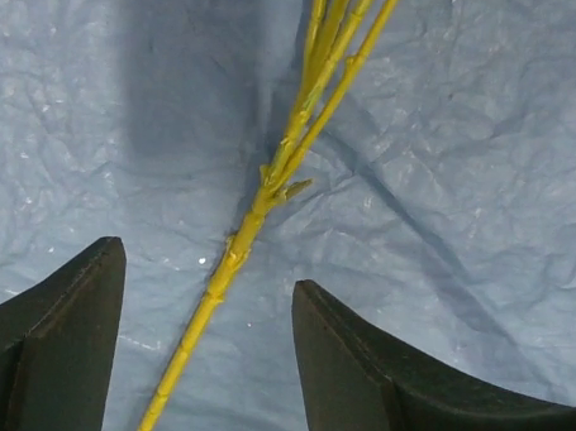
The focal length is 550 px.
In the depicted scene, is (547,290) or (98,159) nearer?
(98,159)

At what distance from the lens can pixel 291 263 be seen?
0.19 m

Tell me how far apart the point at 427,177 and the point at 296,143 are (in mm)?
42

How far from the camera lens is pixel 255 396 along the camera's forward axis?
0.744ft

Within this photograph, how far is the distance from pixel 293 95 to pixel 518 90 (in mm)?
63

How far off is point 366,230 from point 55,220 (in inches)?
4.18

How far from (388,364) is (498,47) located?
107 mm

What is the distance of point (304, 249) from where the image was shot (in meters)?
0.19

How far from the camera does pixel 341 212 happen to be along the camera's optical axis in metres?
0.18

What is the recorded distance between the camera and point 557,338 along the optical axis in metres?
0.21

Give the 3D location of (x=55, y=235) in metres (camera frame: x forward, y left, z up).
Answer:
(0.183, 0.082, -0.007)

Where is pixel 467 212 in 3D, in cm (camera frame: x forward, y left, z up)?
(18.4, -5.6, 0.1)

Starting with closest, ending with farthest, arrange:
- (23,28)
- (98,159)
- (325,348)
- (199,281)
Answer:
(325,348) → (23,28) → (98,159) → (199,281)

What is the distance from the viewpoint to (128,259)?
0.19 meters

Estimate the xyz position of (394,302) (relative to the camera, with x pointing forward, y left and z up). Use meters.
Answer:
(0.203, -0.037, -0.031)

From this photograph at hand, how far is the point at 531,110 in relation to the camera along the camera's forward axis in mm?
167

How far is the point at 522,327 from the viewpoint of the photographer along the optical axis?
0.689 feet

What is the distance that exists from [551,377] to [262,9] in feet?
0.57

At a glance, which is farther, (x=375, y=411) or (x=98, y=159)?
(x=98, y=159)

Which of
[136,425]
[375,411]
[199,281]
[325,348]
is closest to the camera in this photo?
[375,411]

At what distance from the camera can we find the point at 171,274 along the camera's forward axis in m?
0.19

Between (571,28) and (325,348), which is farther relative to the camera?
(571,28)

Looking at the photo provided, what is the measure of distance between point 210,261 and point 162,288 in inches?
0.87
